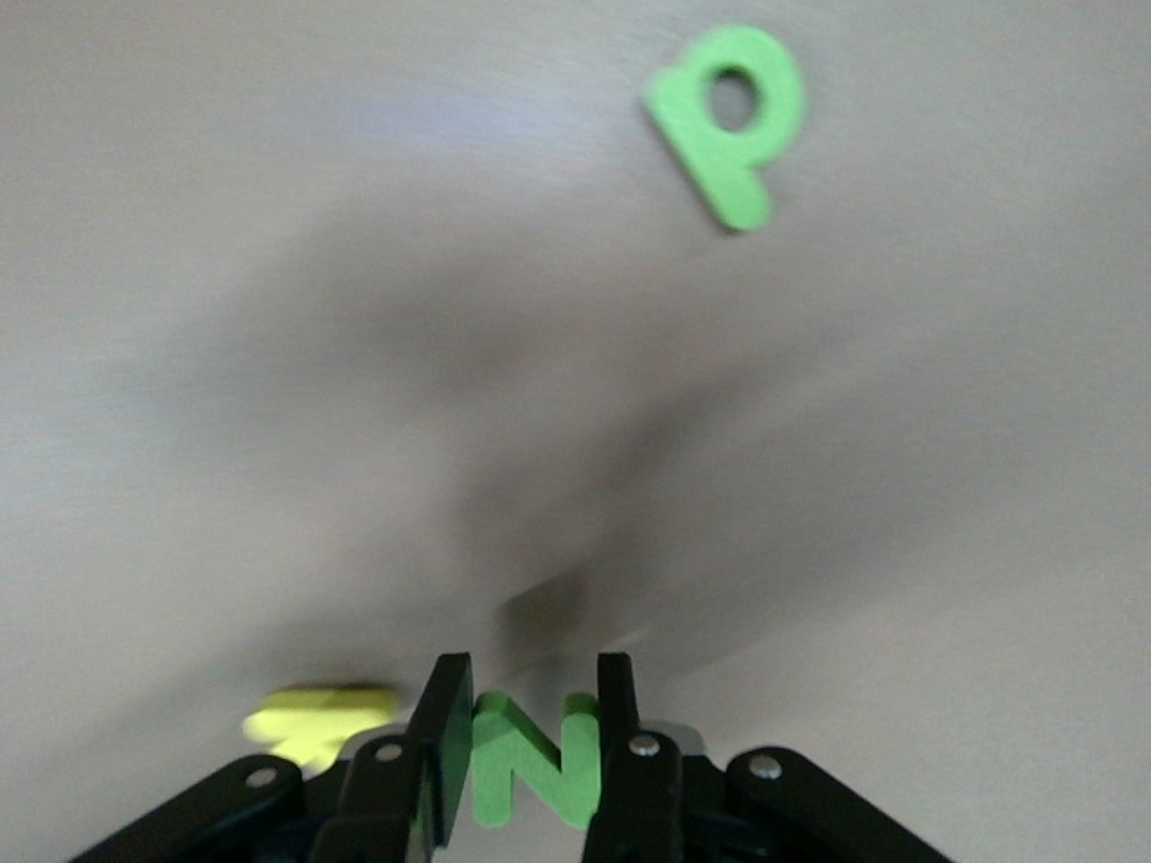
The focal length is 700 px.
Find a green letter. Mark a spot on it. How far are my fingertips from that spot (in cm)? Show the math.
Where the fingertips would meet: at (534, 687), depth ~ 16.4 cm
Green letter: at (722, 160), depth ~ 13.5 cm
Ahead = object depth - fingertip depth = 13.5 - 16.4 = -2.9 cm
Right of the fingertips ~ 3.9 cm
Down from the fingertips ~ -11.3 cm
Total distance = sqrt(ahead**2 + right**2 + down**2) = sqrt((-2.9)**2 + 3.9**2 + (-11.3)**2) = 12.3 cm
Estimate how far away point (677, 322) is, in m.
0.153
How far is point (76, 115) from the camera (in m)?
0.143
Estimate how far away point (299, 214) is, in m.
0.148
